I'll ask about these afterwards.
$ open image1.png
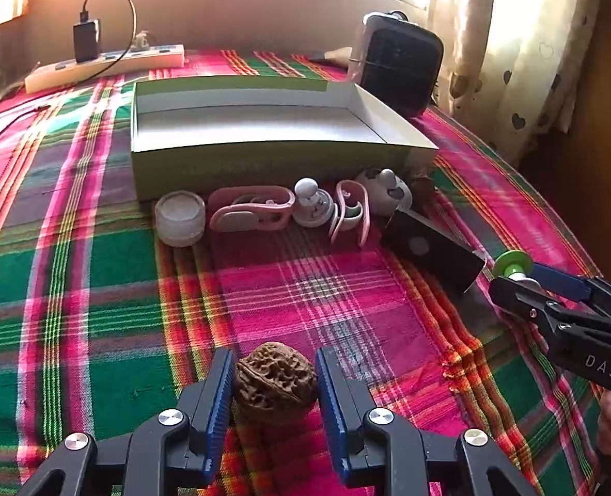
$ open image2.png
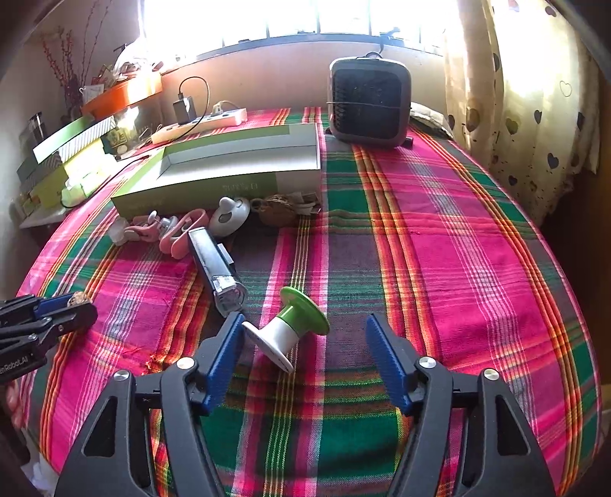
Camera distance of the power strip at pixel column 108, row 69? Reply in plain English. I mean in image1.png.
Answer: 34.3 cm.
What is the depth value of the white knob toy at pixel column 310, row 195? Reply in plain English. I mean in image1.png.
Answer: Depth: 17.2 cm.
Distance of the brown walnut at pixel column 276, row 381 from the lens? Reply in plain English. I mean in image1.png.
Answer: Roughly 9.5 cm.
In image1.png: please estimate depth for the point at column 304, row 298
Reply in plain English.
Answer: 15.6 cm or so.
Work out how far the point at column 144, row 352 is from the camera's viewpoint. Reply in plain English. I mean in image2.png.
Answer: 11.9 cm from the camera.
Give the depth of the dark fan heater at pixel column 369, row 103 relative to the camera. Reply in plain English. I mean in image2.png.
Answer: It's 25.5 cm away.
